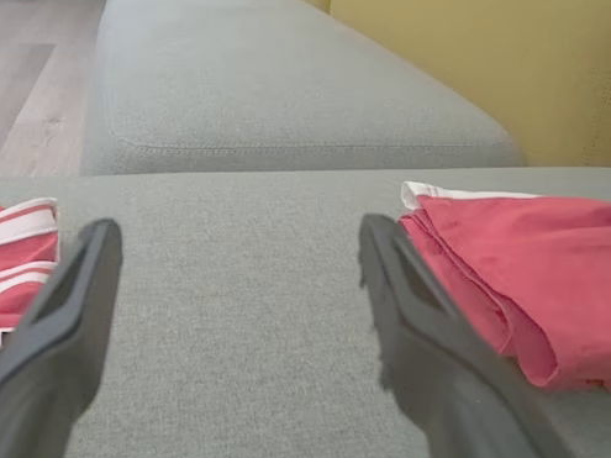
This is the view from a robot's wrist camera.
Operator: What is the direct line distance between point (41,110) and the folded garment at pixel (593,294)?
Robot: 157.1 cm
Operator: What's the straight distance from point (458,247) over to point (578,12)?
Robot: 54.5 cm
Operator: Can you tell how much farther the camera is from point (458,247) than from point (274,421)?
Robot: 5.0 cm
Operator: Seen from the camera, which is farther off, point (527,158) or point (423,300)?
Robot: point (527,158)
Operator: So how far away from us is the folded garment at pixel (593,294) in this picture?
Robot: 31.8 cm
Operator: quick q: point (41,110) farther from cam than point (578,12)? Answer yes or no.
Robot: yes
